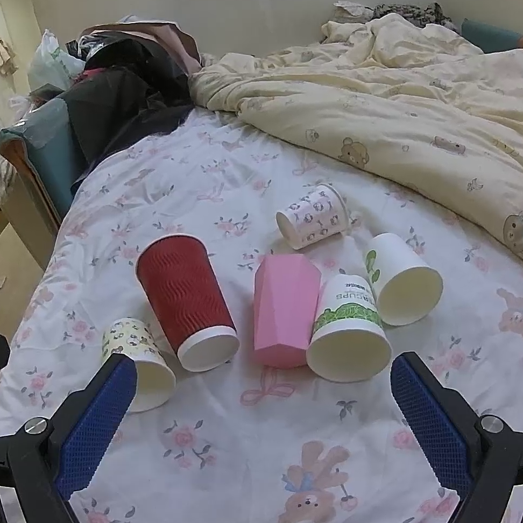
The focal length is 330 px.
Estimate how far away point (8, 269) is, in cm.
137.0
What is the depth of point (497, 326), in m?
0.272
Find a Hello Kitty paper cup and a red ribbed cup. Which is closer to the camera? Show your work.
Hello Kitty paper cup: at (319, 216), depth ≈ 39.3 cm
Red ribbed cup: at (176, 276), depth ≈ 32.3 cm
Comparison: 32.3 < 39.3
Closer to the camera: red ribbed cup
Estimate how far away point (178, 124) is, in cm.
84.0
